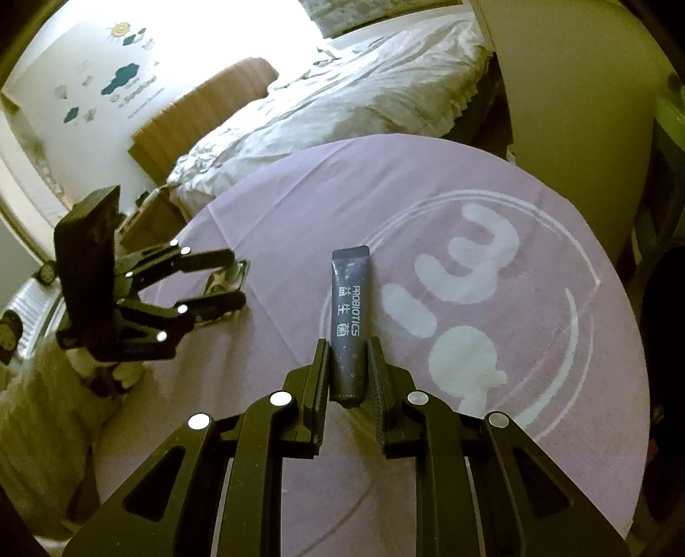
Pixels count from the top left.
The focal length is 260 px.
### Check whether the distance from the camera to the table seen at [534, 206] exceeds 60 mm. Write 1 for yes and 0 for no.
1

### Check whether the distance from the camera to pixel [407, 121] exceeds 1000 mm. Write 1 for yes and 0 for no.
0

### Check whether the distance from the camera to pixel [292, 60] exceeds 700 mm. Write 1 for yes and 0 for no.
1

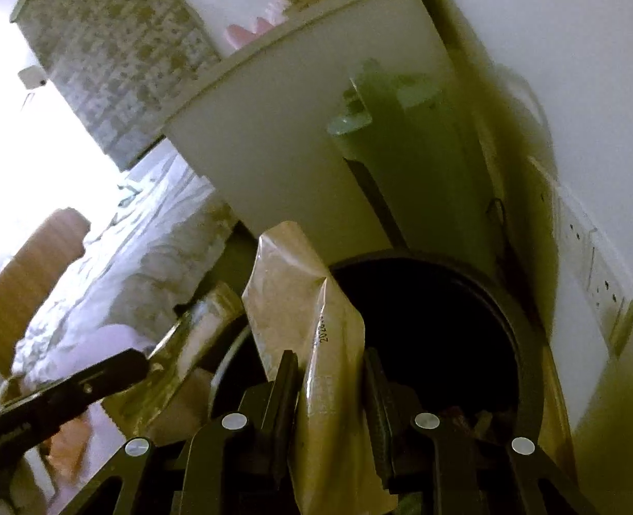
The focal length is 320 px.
### Check whether the distance from the camera to pixel [322, 203] exceeds 1300 mm. Write 1 for yes and 0 for no.
0

### Check whether the distance from the camera to pixel [114, 161] exceeds 5000 mm. Write 1 for yes and 0 for no.
0

### Check whether the distance from the camera to pixel [328, 399] exceeds 49 mm. Write 1 for yes and 0 for no.
1

